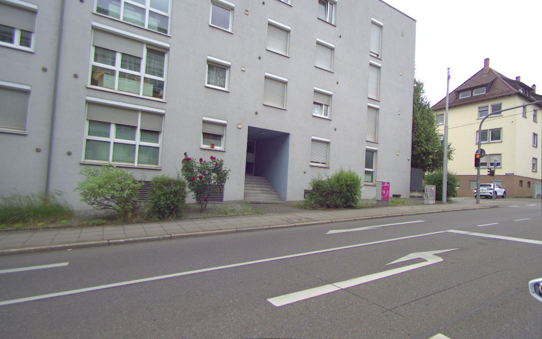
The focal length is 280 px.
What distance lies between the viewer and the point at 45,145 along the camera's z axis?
9.72 meters

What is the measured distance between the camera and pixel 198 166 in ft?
34.0

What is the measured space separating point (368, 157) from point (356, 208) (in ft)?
22.3

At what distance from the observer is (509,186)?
102ft

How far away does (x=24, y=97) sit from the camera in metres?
9.58

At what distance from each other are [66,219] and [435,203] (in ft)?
56.6

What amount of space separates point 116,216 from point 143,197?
960 mm

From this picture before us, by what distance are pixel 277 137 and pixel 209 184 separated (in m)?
5.12

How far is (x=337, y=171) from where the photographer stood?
1371cm

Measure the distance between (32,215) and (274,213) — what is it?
753 cm

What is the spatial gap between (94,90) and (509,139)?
39292 millimetres

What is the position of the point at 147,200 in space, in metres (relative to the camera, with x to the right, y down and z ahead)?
(-4.21, 0.93, 9.32)

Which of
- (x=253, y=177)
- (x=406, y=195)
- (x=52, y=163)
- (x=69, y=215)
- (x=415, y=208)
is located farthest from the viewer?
(x=406, y=195)

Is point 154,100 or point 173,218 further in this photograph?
point 154,100

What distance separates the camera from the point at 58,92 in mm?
9903

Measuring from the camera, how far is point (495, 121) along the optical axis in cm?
3250

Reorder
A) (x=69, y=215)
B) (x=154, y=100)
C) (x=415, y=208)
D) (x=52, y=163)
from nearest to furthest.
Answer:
(x=69, y=215), (x=52, y=163), (x=154, y=100), (x=415, y=208)

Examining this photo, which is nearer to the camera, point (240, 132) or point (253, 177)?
point (240, 132)

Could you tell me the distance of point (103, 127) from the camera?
35.5ft

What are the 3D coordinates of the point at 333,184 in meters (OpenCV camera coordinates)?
(2.87, 0.58, 13.12)

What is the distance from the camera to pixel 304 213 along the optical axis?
440 inches

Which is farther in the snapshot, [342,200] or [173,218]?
[342,200]

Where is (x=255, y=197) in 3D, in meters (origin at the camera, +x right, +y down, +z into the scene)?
(-0.90, 1.26, 14.35)
